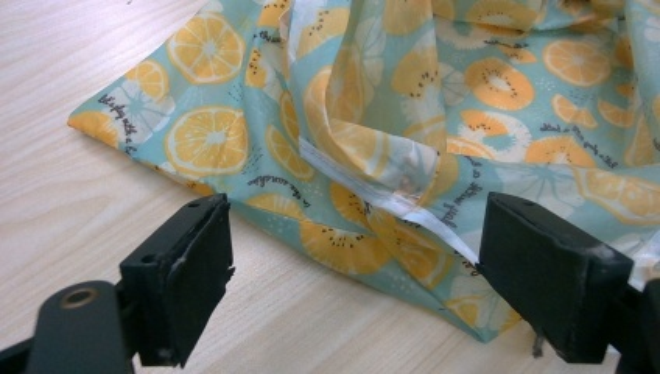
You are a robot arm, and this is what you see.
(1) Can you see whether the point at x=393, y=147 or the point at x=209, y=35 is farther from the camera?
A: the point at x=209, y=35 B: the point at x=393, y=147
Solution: A
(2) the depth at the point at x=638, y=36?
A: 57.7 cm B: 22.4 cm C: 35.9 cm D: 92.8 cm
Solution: B
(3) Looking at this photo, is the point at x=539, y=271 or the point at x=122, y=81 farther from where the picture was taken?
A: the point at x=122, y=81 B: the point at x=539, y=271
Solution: A
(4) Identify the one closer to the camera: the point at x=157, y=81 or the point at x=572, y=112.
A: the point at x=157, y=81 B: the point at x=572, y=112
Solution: A
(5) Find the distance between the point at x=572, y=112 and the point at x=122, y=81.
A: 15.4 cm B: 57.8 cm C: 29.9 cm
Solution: C
